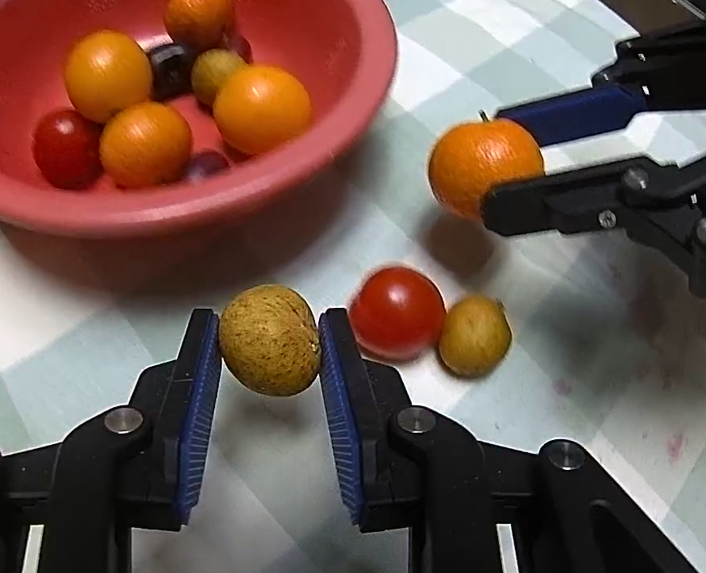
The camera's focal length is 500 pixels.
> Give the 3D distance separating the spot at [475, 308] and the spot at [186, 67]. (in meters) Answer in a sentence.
The vector from the spot at [475, 308] to the spot at [186, 67] has a length of 0.165 m.
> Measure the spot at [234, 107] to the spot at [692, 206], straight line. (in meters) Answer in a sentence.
From the spot at [234, 107] to the spot at [692, 206] it is 0.161 m.
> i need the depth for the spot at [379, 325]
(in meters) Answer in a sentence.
From where the picture was taken, the spot at [379, 325] is about 0.157 m away.
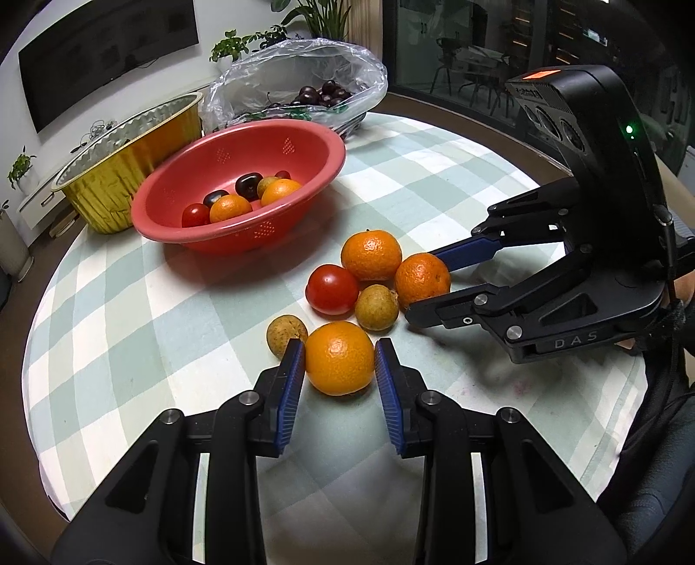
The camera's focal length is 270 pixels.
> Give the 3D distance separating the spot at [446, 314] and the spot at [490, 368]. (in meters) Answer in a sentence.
The vector from the spot at [446, 314] to the spot at [490, 368] has a length of 0.056 m.
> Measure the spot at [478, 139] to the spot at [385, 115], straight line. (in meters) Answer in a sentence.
From the spot at [478, 139] to the spot at [385, 115] it is 1.503 m.
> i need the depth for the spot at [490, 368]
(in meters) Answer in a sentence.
From where the picture was taken, the spot at [490, 368] is about 0.144 m away.
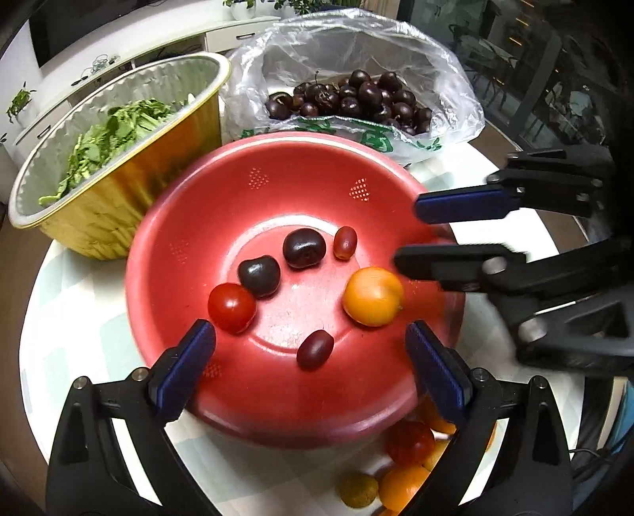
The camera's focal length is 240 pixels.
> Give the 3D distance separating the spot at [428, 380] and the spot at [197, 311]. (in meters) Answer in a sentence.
The vector from the spot at [428, 380] to the spot at [197, 311] has a length of 0.137 m.
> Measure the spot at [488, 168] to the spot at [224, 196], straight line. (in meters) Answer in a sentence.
From the spot at [488, 168] to the spot at [224, 196] it is 0.356 m.
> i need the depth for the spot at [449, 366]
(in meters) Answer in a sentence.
From where the picture was taken, the spot at [449, 366] is about 0.071 m away.
